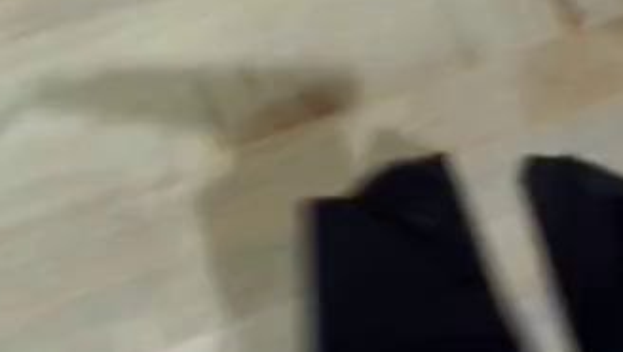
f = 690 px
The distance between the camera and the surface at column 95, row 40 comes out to 14.8 inches.
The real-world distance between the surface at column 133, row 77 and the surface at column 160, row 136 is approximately 1.4 inches.
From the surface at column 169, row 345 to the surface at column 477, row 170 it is 8.0 inches.
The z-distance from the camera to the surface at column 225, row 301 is 15.5 inches.
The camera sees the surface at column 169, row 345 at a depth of 15.3 inches.
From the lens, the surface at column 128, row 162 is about 15.1 inches away.
